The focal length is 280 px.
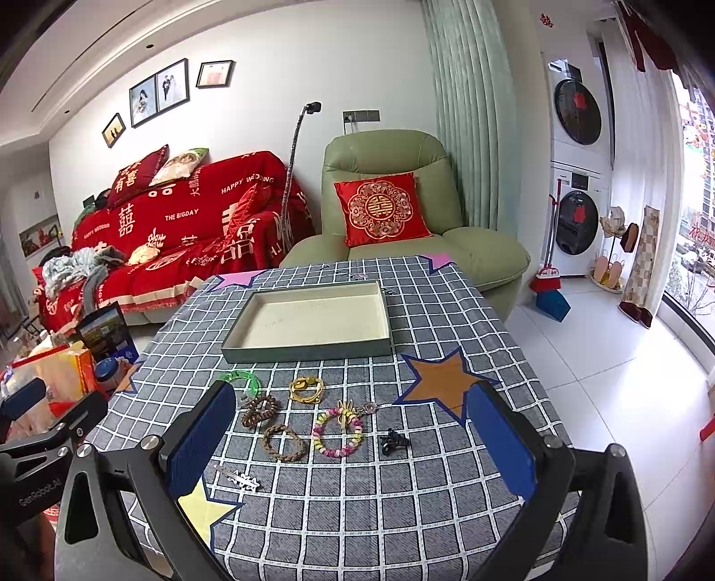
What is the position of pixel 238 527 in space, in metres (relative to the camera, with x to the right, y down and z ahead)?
(-0.122, 0.242, 0.208)

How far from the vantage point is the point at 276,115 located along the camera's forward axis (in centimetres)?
159.8

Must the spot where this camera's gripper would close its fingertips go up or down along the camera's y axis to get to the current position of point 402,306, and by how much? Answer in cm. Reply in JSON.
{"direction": "up", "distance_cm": 3.5}

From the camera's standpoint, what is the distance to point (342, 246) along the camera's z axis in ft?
4.04

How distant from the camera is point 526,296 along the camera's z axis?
1481 millimetres

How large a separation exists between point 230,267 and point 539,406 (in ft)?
4.04

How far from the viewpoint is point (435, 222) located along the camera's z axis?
134.6 cm

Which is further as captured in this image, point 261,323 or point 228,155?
point 228,155

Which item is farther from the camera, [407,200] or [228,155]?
[228,155]

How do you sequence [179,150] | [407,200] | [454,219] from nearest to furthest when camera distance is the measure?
1. [407,200]
2. [454,219]
3. [179,150]

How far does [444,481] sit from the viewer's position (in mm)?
246

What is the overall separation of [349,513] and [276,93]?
2.24 m

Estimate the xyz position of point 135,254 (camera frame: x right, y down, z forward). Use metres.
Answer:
(-1.574, -0.377, 1.537)

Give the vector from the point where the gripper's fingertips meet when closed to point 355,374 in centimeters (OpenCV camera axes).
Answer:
(0.7, 6.8, 27.9)

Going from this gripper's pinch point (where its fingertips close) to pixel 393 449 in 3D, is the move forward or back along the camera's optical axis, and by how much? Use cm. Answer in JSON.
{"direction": "forward", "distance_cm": 16.3}

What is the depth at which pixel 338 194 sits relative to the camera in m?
1.35

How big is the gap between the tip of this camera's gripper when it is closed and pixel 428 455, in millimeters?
223

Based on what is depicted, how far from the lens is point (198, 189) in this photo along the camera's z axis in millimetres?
1599

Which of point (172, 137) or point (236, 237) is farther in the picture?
point (172, 137)

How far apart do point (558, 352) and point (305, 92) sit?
2.31 m

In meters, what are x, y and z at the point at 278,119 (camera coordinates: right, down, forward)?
(-0.516, -1.349, 1.610)

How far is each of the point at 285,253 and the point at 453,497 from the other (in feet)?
3.80

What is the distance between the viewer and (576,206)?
4.443 ft

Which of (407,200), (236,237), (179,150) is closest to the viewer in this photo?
(236,237)

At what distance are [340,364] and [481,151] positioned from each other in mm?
1288

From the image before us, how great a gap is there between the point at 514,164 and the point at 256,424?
4.437 ft

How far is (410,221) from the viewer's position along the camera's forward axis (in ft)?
4.08
